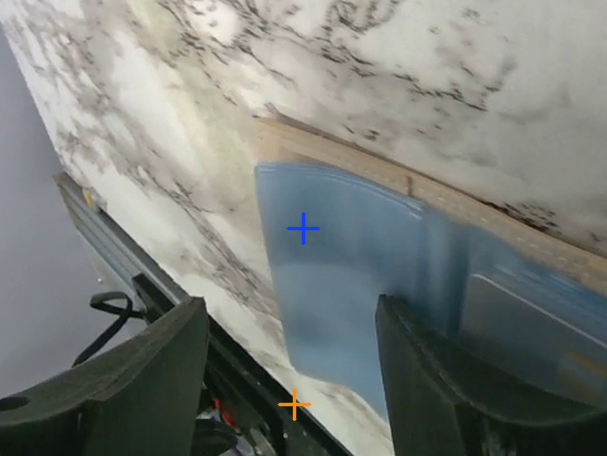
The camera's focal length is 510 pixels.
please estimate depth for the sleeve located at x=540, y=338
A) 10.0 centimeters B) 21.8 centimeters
A) 10.0 centimeters
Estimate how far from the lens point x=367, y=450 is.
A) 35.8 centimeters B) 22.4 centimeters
B) 22.4 centimeters
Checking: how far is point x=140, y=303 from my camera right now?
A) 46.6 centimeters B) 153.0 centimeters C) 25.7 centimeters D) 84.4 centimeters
A) 46.6 centimeters
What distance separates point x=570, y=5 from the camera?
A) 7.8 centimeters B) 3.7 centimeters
A) 7.8 centimeters
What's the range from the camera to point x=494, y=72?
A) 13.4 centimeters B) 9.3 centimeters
B) 9.3 centimeters
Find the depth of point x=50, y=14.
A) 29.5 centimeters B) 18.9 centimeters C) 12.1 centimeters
A) 29.5 centimeters
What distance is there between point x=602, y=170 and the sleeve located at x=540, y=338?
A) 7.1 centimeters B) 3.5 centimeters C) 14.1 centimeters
B) 3.5 centimeters
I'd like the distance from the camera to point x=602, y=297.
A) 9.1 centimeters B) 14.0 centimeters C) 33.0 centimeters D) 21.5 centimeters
A) 9.1 centimeters
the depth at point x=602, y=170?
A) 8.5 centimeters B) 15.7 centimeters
A) 8.5 centimeters
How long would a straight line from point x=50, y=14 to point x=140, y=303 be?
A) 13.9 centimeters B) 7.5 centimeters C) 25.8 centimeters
C) 25.8 centimeters
